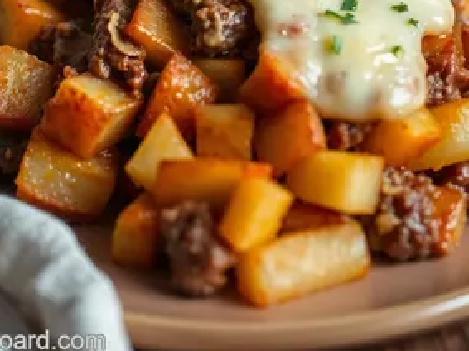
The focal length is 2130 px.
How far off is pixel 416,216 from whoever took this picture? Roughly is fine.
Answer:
~0.73 m
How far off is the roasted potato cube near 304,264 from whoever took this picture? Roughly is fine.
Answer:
~0.71 m
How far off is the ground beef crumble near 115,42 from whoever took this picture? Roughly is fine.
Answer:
~0.77 m
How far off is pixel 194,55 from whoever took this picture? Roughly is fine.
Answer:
~0.77 m
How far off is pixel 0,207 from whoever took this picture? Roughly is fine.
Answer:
~0.72 m
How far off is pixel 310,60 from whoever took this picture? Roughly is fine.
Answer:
~0.74 m
